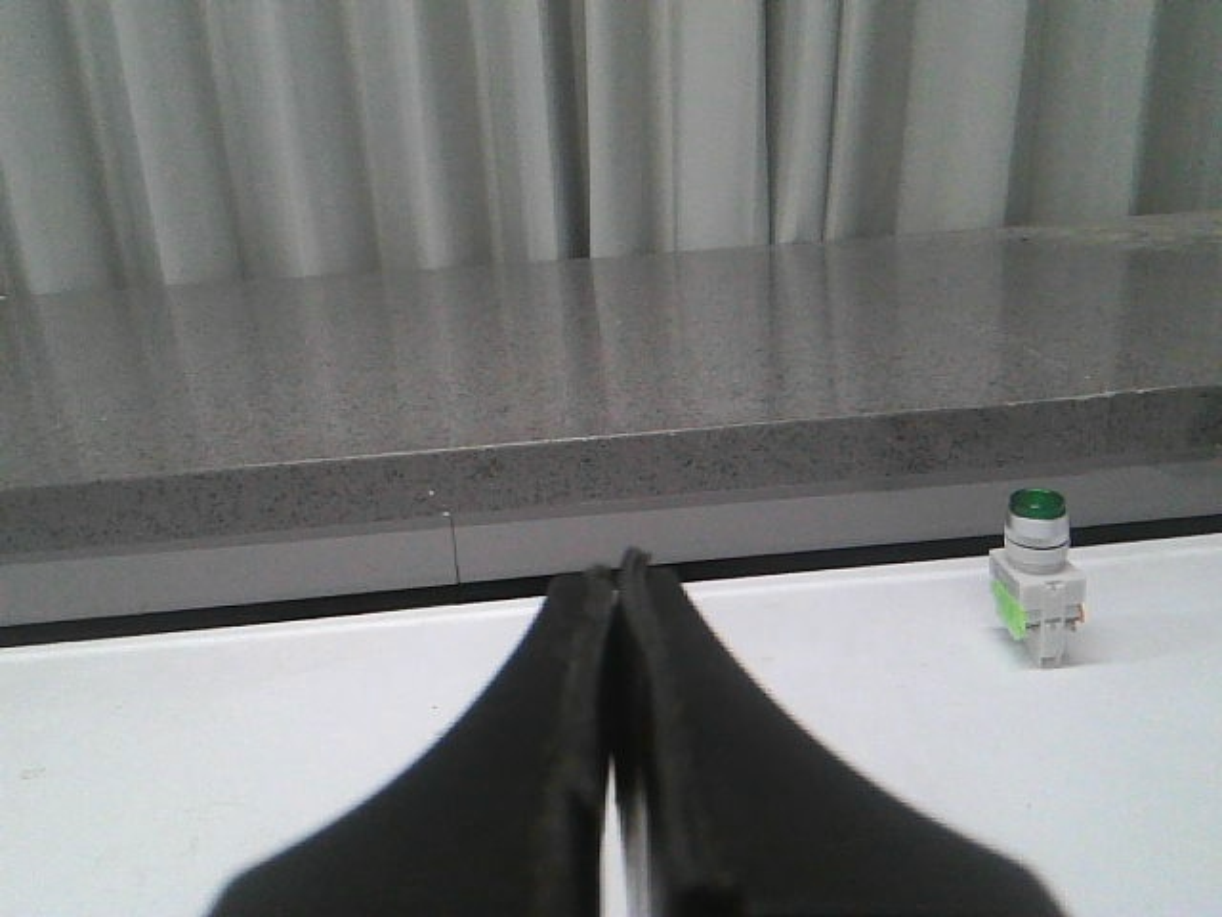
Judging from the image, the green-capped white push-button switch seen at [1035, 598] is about 8.6 centimeters long.
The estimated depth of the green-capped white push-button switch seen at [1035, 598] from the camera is 43.6 centimeters.
